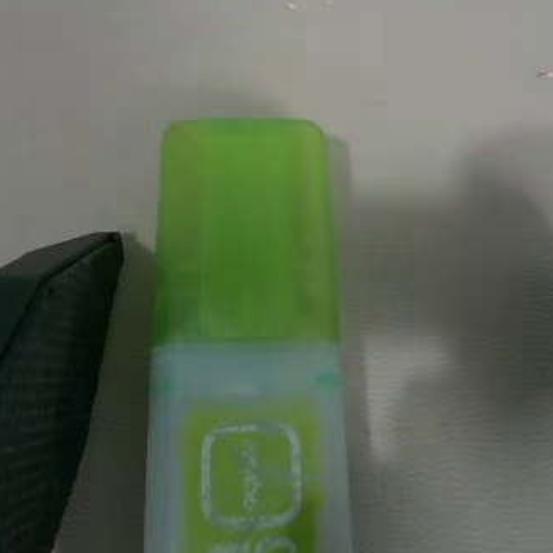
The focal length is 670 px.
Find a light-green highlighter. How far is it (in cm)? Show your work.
Location: (242, 354)
Edge pixels: (151, 362), (342, 362)
Apparent span = 342 - 151 = 191 px
Actual span ≈ 2.3 cm
Depth = focal length × actual span / apparent span = 670 × 2.3 / 191 = 8.1 cm
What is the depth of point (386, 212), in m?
0.105
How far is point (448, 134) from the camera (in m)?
0.111
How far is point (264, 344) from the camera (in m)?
0.080
